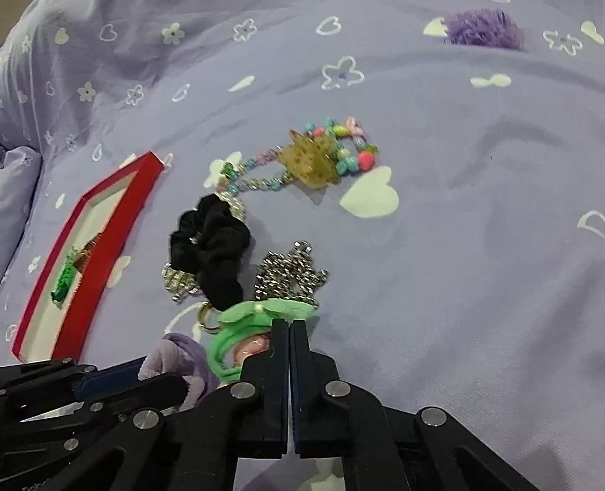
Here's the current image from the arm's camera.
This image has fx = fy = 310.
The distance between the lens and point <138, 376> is 5.5 inches.
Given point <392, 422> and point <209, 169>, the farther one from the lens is point <209, 169>.
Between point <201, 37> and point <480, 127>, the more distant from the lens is point <201, 37>.
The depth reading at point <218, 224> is 7.3 inches.
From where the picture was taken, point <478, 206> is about 5.6 inches away.
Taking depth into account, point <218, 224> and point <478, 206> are 5.9 inches apart.
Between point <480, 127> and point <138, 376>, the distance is 9.9 inches.
